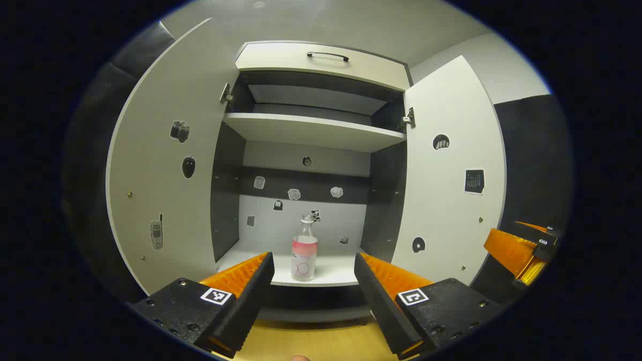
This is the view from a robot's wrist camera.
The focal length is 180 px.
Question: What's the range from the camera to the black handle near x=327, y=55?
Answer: approximately 14.2in

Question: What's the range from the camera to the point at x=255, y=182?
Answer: approximately 23.6in

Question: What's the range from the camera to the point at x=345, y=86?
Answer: approximately 17.0in

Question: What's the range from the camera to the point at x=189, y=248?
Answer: approximately 8.4in

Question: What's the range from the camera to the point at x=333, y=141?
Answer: approximately 21.4in

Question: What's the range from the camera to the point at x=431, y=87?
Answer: approximately 11.0in

